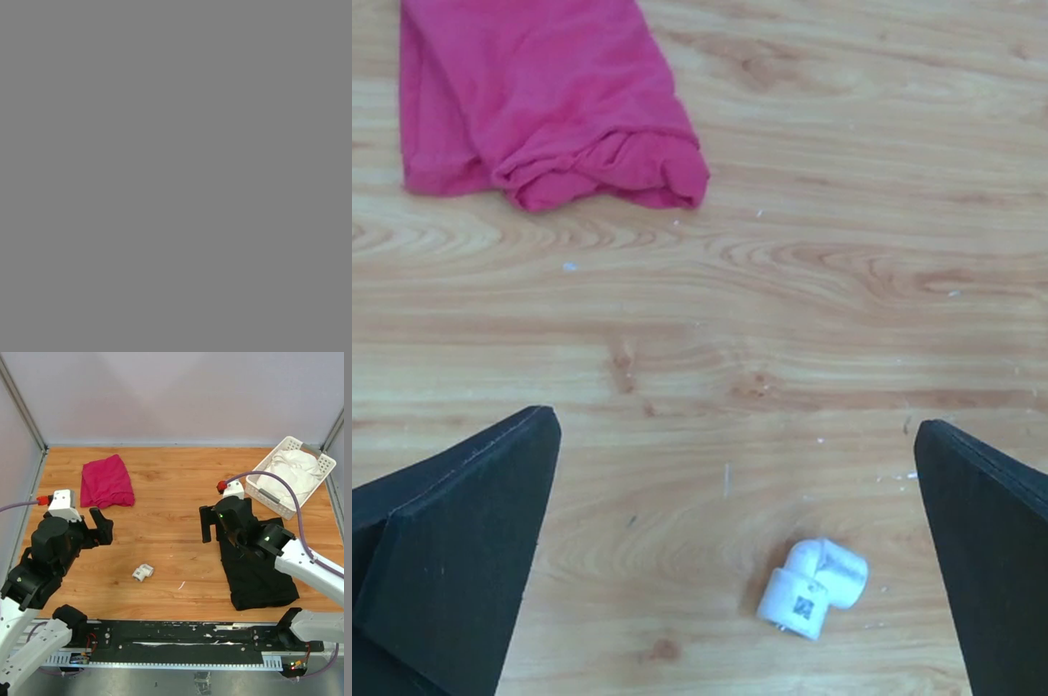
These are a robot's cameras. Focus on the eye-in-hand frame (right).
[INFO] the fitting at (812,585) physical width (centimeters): 4.8
